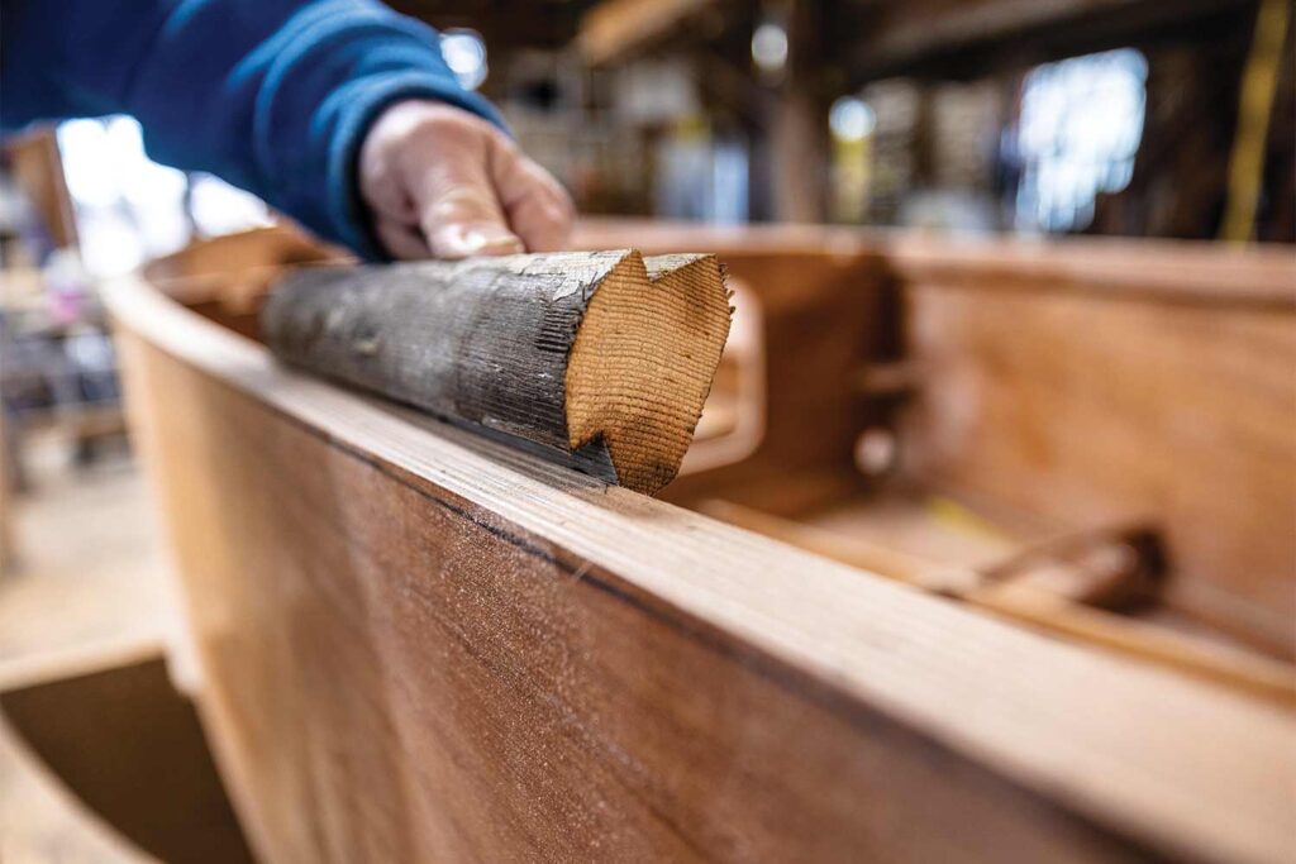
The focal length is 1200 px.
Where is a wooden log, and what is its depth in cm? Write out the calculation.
Position in the image: (525, 347)
Edges: (265, 313), (711, 375)
Size in pixels = sqrt((711 - 265)^2 + (375 - 313)^2) = 450 px
Physical size ≈ 17.0 cm
Depth = focal length * physical size / size in pixels = 1200 * 17.0 / 450 = 45.3 cm
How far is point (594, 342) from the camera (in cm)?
42.8
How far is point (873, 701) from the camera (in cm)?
30.1
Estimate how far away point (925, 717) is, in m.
0.295
